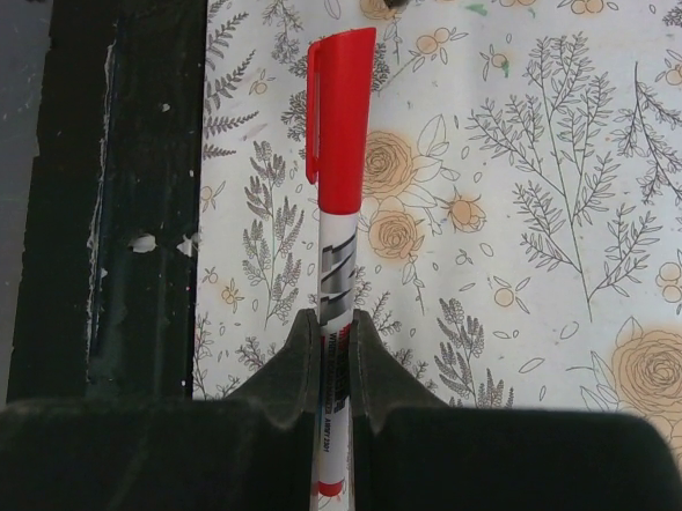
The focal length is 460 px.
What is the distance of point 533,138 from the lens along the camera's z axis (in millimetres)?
239

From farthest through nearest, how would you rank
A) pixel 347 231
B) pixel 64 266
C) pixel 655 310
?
1. pixel 64 266
2. pixel 655 310
3. pixel 347 231

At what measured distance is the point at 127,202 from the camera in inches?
11.21

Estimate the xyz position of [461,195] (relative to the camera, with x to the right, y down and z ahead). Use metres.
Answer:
(0.064, -0.031, 0.241)

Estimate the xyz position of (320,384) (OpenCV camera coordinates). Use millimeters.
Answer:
(-4, 24, 85)

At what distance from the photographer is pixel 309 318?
0.13m

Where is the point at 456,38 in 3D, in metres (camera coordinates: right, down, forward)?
(0.066, -0.124, 0.260)

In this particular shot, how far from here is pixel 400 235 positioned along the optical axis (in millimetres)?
243

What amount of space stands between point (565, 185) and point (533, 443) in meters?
0.23

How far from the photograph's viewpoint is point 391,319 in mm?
235

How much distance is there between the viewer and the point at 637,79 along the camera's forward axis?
0.770 feet

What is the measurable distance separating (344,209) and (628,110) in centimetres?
20.1

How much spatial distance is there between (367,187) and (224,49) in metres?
0.14

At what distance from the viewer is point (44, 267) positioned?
285mm

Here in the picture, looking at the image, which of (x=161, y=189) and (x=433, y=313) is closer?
(x=433, y=313)

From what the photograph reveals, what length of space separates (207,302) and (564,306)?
0.616 feet

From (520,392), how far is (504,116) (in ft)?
0.47

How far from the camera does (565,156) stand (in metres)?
0.23

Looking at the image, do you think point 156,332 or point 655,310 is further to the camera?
point 156,332

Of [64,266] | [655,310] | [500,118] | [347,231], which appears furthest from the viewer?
[64,266]

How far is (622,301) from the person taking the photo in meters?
0.21

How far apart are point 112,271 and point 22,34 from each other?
0.664 feet

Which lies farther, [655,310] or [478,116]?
[478,116]
